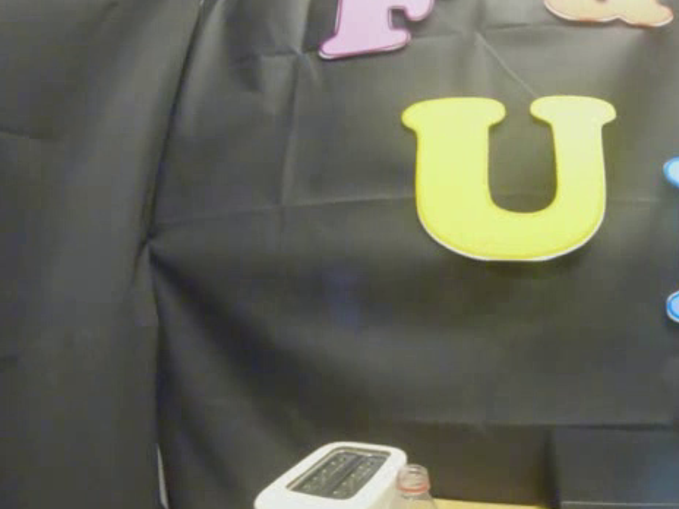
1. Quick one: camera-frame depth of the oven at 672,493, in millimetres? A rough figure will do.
317mm
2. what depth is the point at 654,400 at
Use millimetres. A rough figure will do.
608mm
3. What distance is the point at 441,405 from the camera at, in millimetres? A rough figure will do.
720mm
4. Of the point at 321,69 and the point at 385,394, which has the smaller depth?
the point at 385,394
